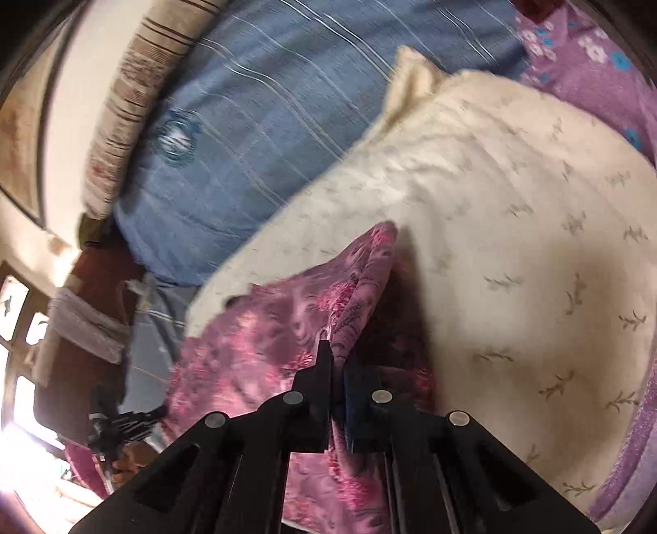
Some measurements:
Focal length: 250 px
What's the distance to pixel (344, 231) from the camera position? 303mm
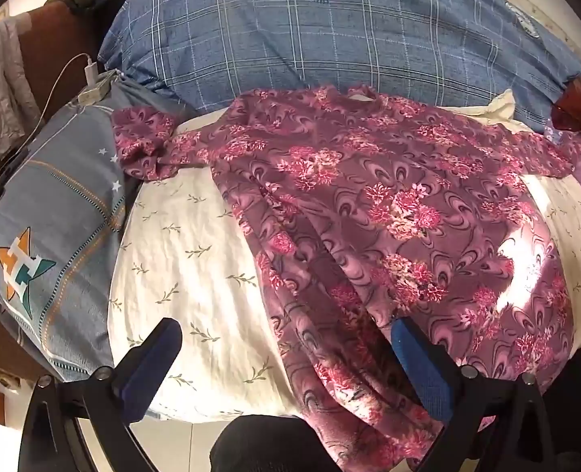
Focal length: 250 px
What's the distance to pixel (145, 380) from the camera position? 65mm
